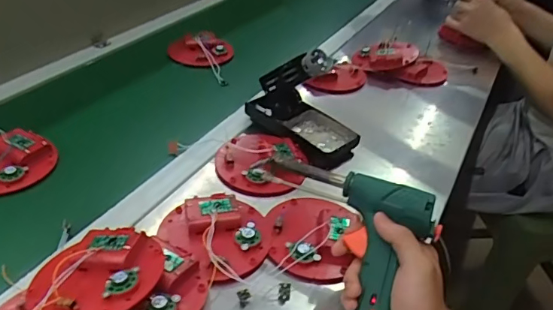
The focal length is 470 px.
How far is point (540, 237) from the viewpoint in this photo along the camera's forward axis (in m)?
1.018

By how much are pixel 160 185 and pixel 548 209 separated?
0.822 m

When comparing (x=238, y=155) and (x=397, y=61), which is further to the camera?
(x=397, y=61)

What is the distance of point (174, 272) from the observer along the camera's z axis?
437mm

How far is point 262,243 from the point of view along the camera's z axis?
1.670 ft

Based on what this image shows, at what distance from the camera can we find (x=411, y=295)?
0.393m

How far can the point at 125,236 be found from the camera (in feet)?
1.473

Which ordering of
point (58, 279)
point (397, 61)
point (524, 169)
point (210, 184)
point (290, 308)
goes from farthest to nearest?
point (524, 169), point (397, 61), point (210, 184), point (290, 308), point (58, 279)

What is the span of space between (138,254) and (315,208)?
0.215 m

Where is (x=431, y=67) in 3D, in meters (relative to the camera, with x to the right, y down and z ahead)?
(0.290, -0.163, 0.892)

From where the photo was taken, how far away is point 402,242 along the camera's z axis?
0.411 metres

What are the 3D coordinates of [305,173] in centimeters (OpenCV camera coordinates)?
(3.0, 1.9, 48.8)

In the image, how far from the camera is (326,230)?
51.5cm

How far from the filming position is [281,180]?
0.496 metres

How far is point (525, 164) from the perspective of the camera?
988 millimetres

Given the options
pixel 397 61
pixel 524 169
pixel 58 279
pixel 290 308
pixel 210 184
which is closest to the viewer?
pixel 58 279

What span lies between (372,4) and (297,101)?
0.537m

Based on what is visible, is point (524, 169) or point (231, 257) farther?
point (524, 169)

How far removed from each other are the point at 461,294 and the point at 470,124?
0.421 metres

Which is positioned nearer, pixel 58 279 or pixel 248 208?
pixel 58 279

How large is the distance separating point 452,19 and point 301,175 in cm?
73.9

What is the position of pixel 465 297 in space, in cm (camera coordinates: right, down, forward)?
(46.5, 35.2, 115.9)

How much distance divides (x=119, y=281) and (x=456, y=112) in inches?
32.93
